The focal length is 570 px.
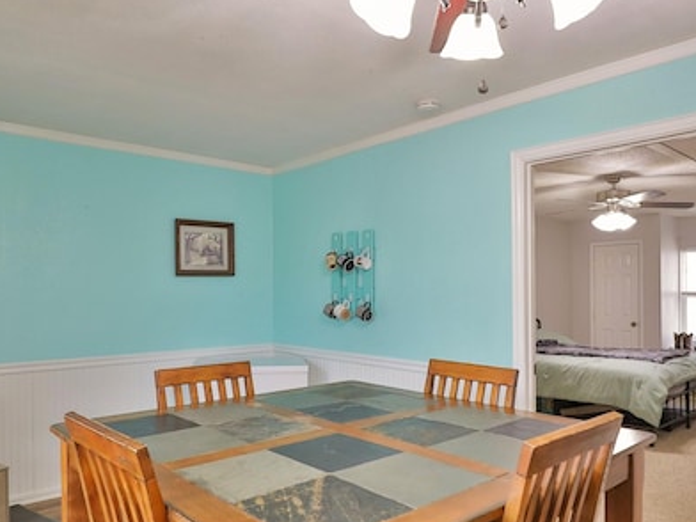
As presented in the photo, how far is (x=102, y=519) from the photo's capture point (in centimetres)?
142

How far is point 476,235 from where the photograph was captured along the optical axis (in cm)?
310

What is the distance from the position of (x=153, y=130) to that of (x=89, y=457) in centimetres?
252

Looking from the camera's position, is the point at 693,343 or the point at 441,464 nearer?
the point at 441,464

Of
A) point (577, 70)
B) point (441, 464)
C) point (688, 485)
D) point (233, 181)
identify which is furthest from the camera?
point (233, 181)

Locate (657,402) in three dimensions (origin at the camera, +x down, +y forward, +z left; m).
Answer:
(1.11, 4.51, -2.42)

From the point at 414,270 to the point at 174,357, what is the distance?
5.76 feet

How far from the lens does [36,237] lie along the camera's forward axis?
333cm

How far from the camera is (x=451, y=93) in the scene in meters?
2.90

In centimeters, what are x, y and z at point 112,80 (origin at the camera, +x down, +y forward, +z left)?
(-82, 263, 108)

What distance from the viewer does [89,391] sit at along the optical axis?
3.48m

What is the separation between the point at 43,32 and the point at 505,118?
2.11 meters

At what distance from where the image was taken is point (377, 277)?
145 inches

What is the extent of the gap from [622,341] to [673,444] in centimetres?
320

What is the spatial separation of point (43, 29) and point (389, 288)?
2.27m

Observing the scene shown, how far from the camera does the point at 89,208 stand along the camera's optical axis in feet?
11.6

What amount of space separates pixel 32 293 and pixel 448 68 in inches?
103

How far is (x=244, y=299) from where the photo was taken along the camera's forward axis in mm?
4327

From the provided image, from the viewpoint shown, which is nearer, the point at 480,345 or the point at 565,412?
the point at 480,345

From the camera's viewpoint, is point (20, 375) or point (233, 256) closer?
point (20, 375)

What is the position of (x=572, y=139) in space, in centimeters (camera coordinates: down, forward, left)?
(-56, 270, -103)

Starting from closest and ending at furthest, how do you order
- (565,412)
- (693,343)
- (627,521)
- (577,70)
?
1. (627,521)
2. (577,70)
3. (565,412)
4. (693,343)

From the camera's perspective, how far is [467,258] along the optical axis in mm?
3144
